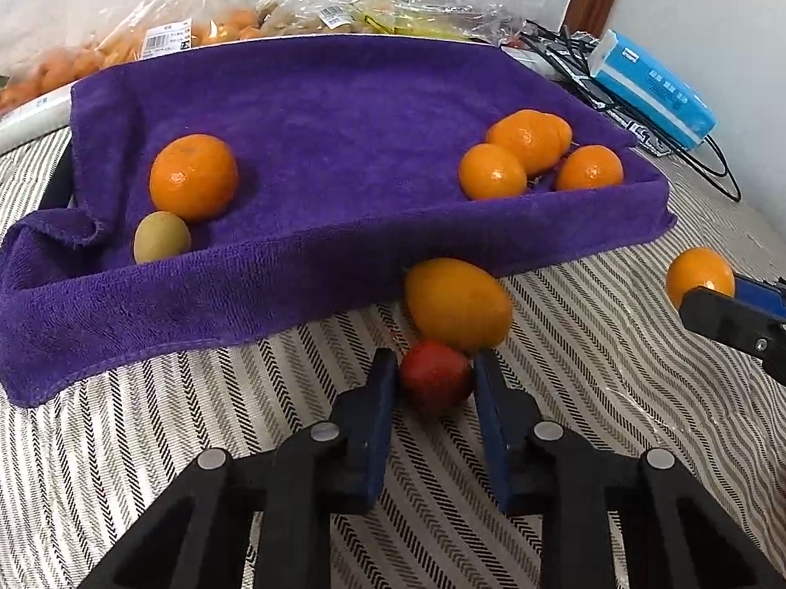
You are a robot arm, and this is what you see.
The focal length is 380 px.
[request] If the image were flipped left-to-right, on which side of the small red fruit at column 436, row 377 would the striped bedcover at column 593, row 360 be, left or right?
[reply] left
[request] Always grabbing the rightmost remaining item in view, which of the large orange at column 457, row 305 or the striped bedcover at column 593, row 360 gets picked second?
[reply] the large orange
